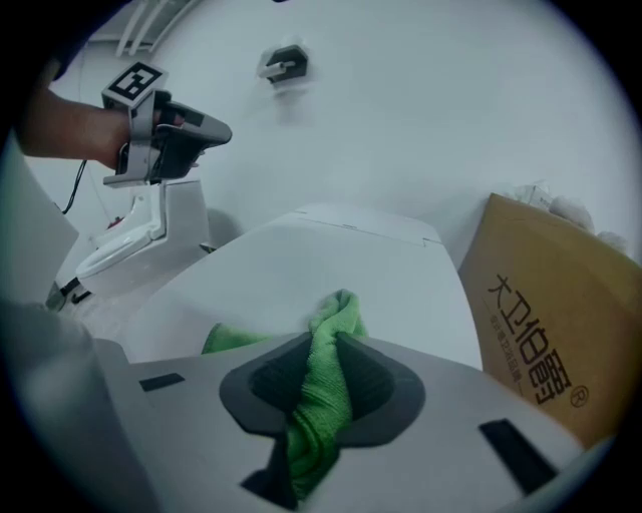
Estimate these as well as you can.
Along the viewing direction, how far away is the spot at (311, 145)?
Around 53 cm.

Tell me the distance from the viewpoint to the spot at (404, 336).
I'd estimate 13 cm.

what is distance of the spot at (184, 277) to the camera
It's 18 cm away.

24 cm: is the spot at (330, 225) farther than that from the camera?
Yes

